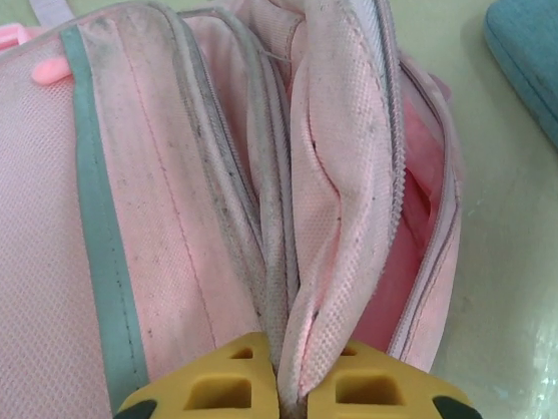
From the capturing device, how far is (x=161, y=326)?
136mm

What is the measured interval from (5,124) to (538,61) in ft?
0.962

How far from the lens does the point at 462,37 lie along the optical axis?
28.0cm

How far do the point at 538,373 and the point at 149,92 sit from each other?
0.762ft

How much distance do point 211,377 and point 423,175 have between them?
0.489 ft

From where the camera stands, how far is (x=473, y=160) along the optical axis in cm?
24.2

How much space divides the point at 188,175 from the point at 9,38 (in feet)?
0.567

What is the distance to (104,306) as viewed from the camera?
0.460 ft

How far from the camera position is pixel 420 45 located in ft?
0.917

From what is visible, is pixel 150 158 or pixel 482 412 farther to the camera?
pixel 482 412

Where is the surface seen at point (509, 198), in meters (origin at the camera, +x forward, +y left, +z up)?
(0.231, -0.139, 0.006)

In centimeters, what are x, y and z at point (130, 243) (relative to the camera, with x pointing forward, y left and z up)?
(14.7, 5.5, -1.3)

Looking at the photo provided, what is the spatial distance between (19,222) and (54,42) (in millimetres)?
91

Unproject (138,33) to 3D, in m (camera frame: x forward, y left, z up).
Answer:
(0.179, 0.064, 0.081)

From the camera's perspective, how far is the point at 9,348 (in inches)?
5.48

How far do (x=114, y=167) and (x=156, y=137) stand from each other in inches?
0.81

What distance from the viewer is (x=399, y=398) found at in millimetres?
63

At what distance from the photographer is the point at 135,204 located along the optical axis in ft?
0.498

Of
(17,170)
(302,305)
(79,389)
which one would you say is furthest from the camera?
(17,170)

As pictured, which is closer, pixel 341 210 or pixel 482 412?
pixel 341 210

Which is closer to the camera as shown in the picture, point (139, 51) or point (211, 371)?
point (211, 371)

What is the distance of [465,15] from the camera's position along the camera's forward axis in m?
0.288

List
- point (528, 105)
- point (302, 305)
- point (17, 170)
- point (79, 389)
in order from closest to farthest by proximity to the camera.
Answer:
point (302, 305), point (79, 389), point (17, 170), point (528, 105)
